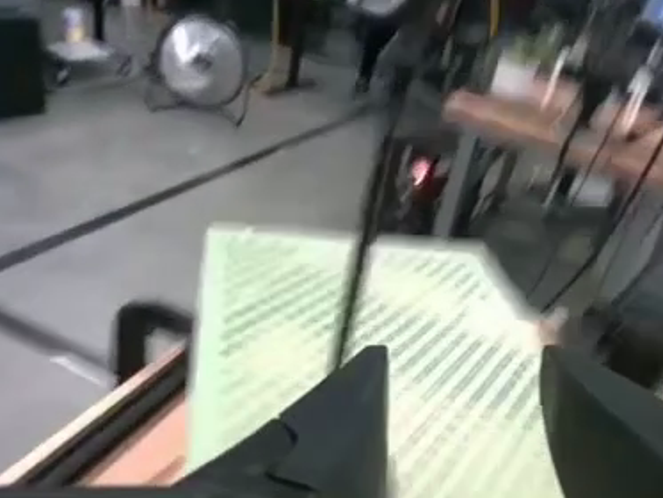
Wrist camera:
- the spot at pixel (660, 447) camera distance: 61 mm
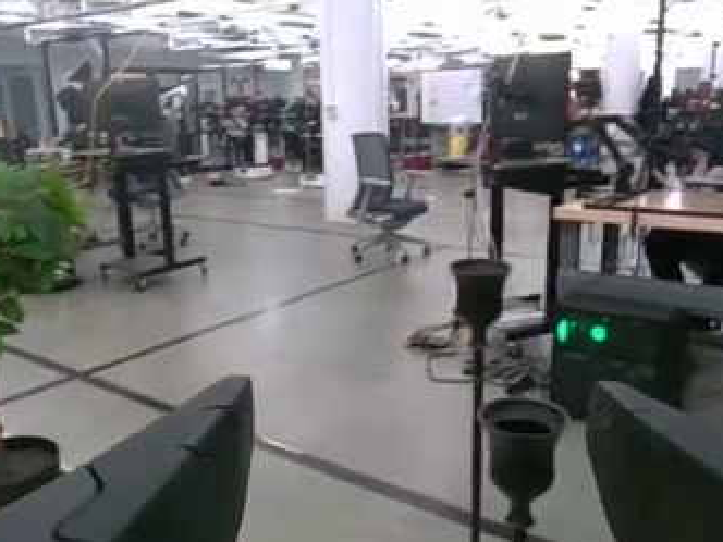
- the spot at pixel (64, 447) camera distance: 2826 mm
